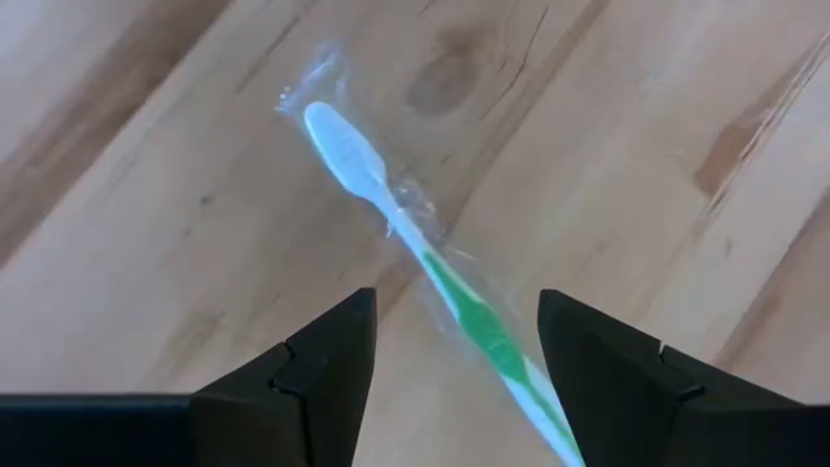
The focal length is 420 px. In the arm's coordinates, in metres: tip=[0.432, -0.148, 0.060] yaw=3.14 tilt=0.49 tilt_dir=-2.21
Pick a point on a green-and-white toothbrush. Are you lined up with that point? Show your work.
Green-and-white toothbrush: at (435, 278)
Spot straight below the gripper: (414, 296)
Gap right in the picture ≈ 0.008 m
Gap up in the picture ≈ 0.007 m
Picture right, in the arm's axes = (cos(yaw), sin(yaw)) = (cos(3.14), sin(3.14)) = (-1.000, 0.002)
Picture up, in the arm's axes = (-sin(yaw), cos(yaw)) = (-0.002, -1.000)
Move = gap right × picture right + gap up × picture up = 0.008 × (-1.000, 0.002) + 0.007 × (-0.002, -1.000) = (-0.008, -0.007) m
Goal = tip + move = (0.432, -0.148) + (-0.008, -0.007) = (0.424, -0.155) m
Length of the move = √((-0.008)² + (-0.007)²) = 0.011 m
Lined up (within 0.02 m)? 0.011 < 0.02, so yes
